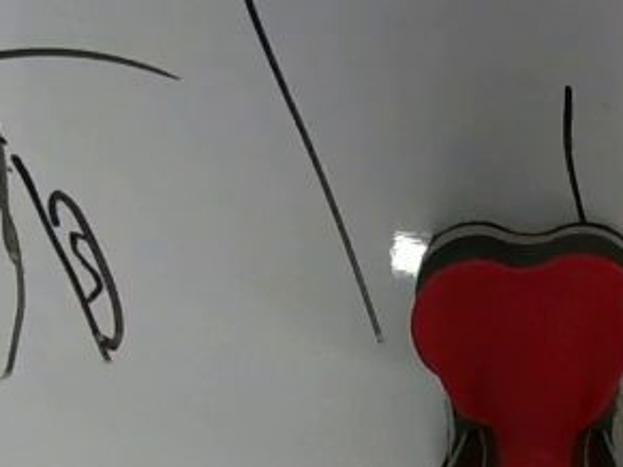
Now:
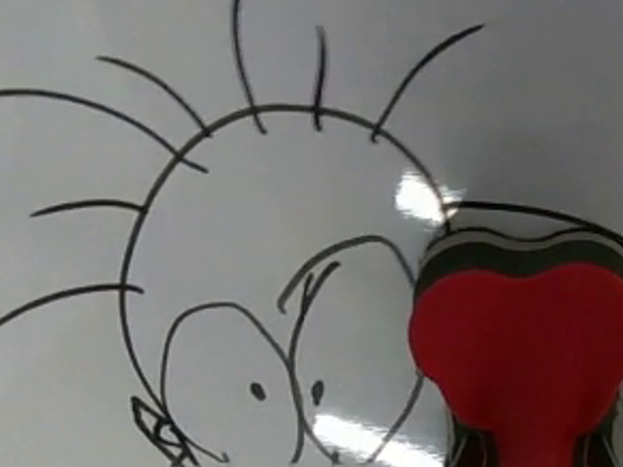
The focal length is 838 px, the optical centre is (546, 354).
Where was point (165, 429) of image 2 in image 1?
out of view
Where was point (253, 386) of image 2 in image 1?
out of view
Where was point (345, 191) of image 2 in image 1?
out of view
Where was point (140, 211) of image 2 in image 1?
out of view
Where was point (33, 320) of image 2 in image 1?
out of view
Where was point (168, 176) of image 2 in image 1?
out of view
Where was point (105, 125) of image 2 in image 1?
out of view
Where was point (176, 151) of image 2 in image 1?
out of view
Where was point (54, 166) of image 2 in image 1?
out of view
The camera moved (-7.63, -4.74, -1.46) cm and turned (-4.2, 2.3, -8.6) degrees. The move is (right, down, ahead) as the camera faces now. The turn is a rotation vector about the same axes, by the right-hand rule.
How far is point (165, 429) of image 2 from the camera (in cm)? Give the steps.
Same point in image 1: out of view, so can't triangulate
Depth ≈ 17.5 cm
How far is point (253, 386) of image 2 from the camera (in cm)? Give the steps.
Same point in image 1: out of view, so can't triangulate
Depth ≈ 16.8 cm
